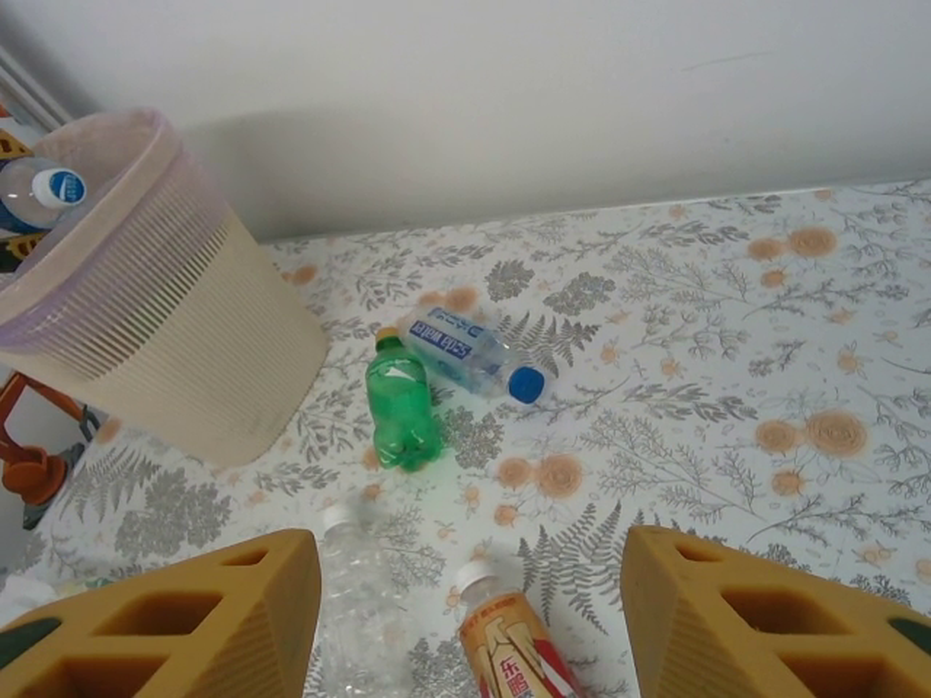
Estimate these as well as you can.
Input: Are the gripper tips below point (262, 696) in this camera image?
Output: No.
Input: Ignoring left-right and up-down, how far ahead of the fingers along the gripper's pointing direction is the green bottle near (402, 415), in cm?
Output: Looking down the gripper's axis, the fingertips are behind the green bottle near (402, 415) by 37.8 centimetres.
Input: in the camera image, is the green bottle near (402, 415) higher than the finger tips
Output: Yes.
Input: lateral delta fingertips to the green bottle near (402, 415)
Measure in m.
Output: In the left-right direction, the green bottle near (402, 415) is displaced from the claw by 0.060 metres to the left.
